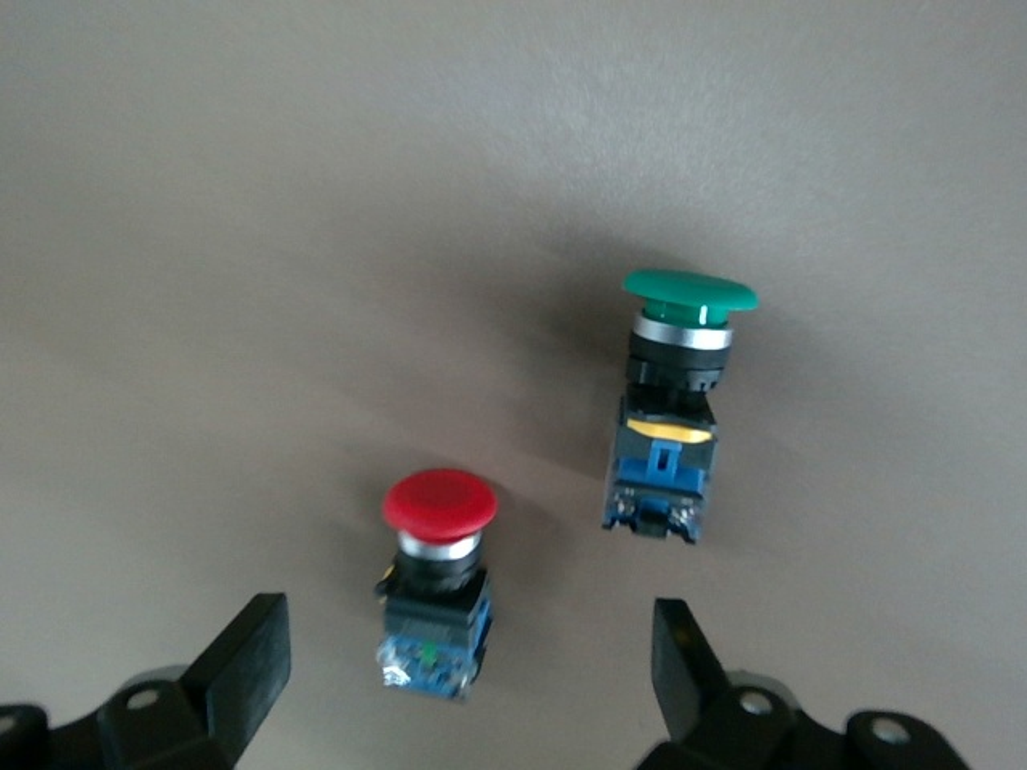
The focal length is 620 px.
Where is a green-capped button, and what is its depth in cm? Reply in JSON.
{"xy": [682, 385], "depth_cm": 17.9}
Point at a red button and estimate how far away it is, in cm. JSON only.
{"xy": [437, 565], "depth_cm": 20.9}
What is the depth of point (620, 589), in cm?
23.5
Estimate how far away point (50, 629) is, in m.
0.291
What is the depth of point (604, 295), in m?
0.206
